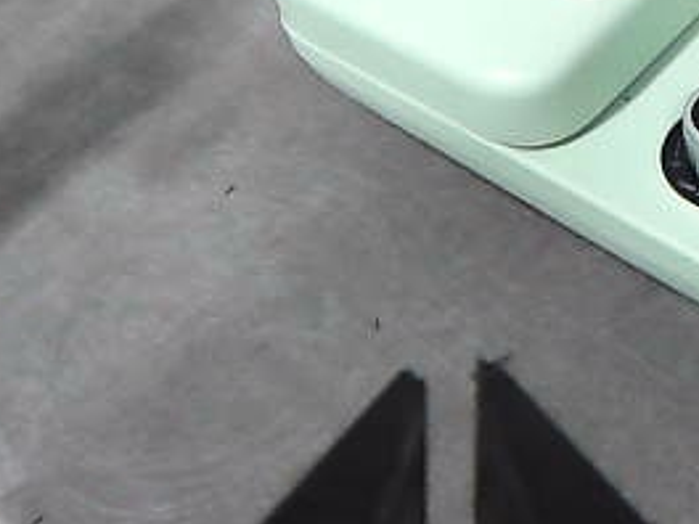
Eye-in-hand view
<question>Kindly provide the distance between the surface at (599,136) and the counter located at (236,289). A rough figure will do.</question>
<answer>17 centimetres</answer>
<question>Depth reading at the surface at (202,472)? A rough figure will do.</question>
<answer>45 centimetres</answer>
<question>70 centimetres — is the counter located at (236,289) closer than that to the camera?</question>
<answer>Yes</answer>
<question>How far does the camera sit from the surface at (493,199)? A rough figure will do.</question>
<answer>48 centimetres</answer>
